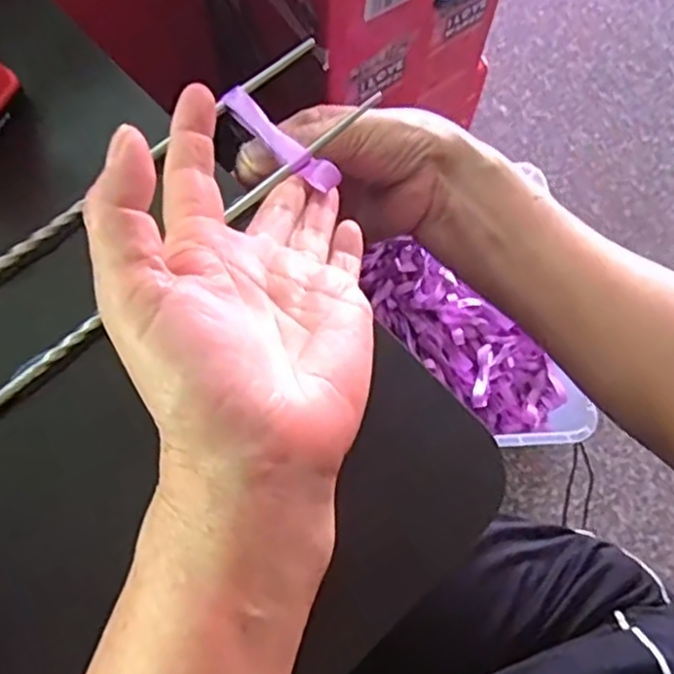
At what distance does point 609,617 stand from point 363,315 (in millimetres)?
312

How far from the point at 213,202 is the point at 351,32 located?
33.2 cm

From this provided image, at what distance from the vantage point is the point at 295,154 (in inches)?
12.36

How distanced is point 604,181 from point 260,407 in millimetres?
1175

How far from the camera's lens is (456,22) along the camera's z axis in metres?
0.657

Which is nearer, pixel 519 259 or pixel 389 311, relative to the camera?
pixel 519 259

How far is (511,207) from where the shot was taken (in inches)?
13.81

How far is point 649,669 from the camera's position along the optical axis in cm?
37.8

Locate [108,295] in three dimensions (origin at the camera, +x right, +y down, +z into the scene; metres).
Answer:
(-0.068, -0.012, 0.206)

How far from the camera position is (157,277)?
207 mm

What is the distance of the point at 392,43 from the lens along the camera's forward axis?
1.983ft

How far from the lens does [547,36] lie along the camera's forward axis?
1.353 metres

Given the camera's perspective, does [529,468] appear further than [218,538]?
Yes

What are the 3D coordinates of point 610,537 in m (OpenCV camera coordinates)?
(0.402, 0.294, 1.017)

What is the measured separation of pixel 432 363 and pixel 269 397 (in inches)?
17.89

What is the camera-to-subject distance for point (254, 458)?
0.201 m

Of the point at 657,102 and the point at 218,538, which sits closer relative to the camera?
the point at 218,538

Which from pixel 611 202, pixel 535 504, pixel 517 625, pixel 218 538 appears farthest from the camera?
pixel 611 202

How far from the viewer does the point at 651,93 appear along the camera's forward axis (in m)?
1.308

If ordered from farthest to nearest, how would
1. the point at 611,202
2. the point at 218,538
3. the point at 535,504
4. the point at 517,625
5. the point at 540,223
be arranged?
the point at 611,202 → the point at 535,504 → the point at 517,625 → the point at 540,223 → the point at 218,538

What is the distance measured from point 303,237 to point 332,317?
5.9 centimetres

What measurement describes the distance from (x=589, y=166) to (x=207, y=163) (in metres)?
1.113

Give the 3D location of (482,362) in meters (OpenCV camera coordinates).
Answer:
(0.139, 0.025, 0.660)
